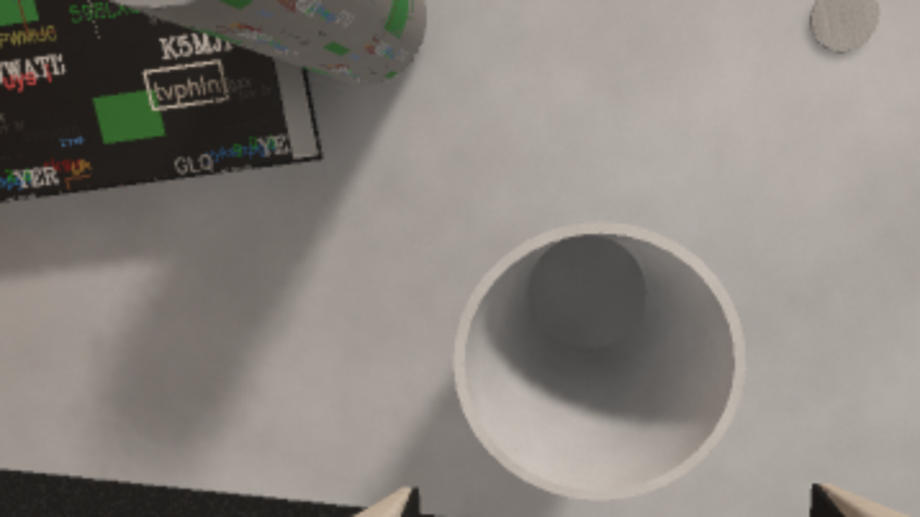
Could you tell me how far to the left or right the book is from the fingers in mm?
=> 200 millimeters left or so.
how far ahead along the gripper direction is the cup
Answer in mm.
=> About 135 millimeters.
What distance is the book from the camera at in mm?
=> Estimated at 219 millimeters.
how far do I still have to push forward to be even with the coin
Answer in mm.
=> About 147 millimeters.
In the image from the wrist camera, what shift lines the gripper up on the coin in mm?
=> 101 millimeters right and 116 millimeters up, roughly.
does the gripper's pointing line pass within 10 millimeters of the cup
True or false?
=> false
